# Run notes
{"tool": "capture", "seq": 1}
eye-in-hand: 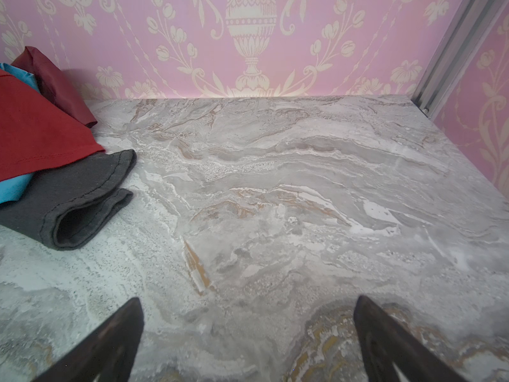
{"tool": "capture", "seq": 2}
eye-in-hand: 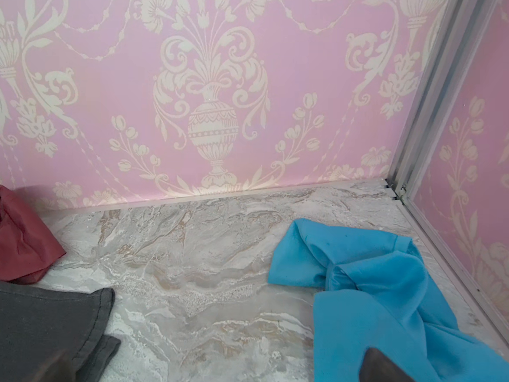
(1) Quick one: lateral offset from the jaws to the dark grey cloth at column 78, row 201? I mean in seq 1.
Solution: Left by 160 mm
